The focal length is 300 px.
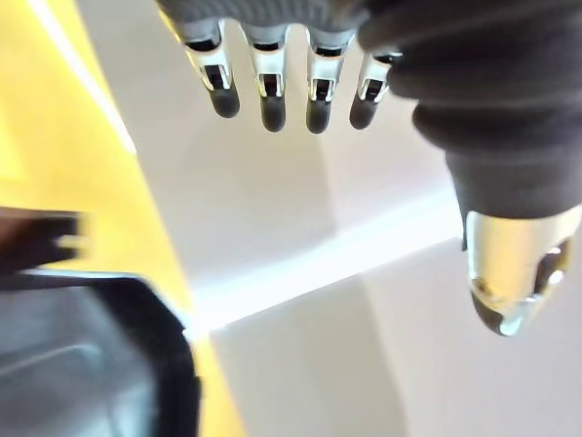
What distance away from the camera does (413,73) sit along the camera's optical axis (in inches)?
4.35

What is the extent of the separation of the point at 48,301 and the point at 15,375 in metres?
0.04

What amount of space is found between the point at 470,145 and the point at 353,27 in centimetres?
6.3

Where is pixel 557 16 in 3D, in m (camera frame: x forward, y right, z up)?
(0.077, 0.068, 0.052)

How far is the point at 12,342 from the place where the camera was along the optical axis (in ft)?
0.49

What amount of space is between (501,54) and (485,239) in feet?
0.34

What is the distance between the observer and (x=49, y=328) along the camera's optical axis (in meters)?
0.17

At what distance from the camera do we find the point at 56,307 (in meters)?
0.17

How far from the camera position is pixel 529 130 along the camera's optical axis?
0.10 metres

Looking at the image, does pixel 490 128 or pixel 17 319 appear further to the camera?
pixel 17 319

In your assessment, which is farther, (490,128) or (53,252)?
(53,252)

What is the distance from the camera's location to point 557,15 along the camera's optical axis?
7.7 centimetres

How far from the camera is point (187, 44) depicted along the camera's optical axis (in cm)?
15.9

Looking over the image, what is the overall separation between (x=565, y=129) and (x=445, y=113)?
0.127 ft

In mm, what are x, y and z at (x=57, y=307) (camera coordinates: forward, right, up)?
(173, -134, -52)

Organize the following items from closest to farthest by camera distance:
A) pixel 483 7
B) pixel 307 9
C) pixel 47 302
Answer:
pixel 483 7 < pixel 307 9 < pixel 47 302

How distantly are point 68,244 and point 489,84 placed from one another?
0.792 ft

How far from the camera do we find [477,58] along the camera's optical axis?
93 millimetres

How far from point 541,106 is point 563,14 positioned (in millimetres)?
26

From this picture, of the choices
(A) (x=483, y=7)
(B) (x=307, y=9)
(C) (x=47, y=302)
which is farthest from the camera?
(C) (x=47, y=302)

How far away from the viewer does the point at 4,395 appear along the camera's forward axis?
5.45 inches

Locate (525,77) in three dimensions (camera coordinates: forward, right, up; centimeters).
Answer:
(8.8, 6.8, 4.1)

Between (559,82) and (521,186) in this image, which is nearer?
(559,82)
